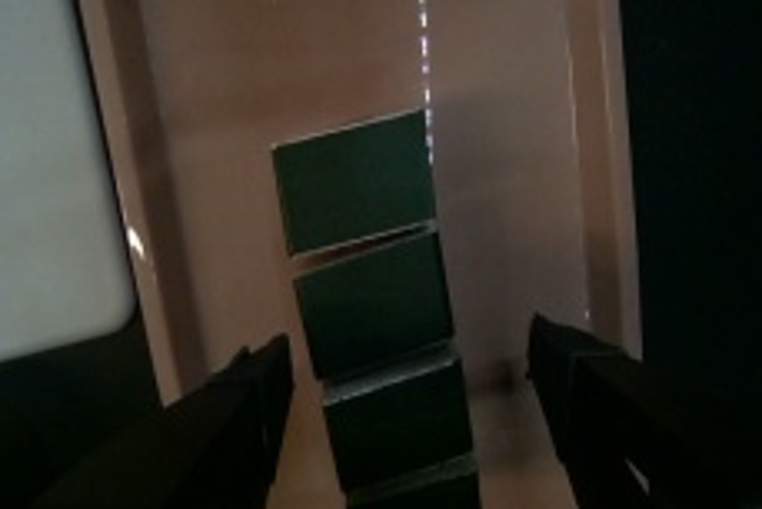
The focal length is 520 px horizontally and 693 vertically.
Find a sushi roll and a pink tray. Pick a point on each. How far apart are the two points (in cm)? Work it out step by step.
Sushi roll: pixel (384, 334), depth ≈ 12.5 cm
Pink tray: pixel (191, 68), depth ≈ 15.9 cm
Gap across the image ≈ 8.4 cm
Depth gap = 15.9 − 12.5 = 3.4 cm
Distance = √(gap across the image² + depth gap²) = √(8.4² + 3.4²) = 9.1 cm
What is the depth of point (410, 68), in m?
0.165
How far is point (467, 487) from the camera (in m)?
0.130
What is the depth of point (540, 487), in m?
0.188
